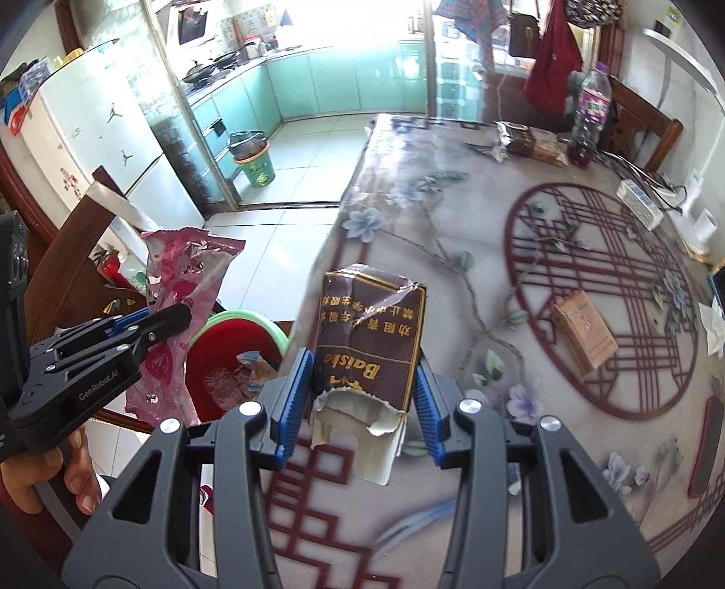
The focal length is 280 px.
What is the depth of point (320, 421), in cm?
11.0
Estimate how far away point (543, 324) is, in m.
0.269
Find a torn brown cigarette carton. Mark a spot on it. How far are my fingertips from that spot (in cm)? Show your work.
Where the fingertips would meet: pixel (363, 360), depth ≈ 12.9 cm
Torn brown cigarette carton: pixel (371, 311), depth ≈ 11.5 cm
Forward = object depth − fingertip depth = 11.5 − 12.9 = -1.4 cm
Right of the fingertips ≈ 0.3 cm
Down from the fingertips ≈ -2.5 cm
Straight-line distance = √(forward² + right² + down²) = √((-1.4)² + 0.3² + (-2.5)²) = 2.9 cm
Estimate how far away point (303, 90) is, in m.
2.161
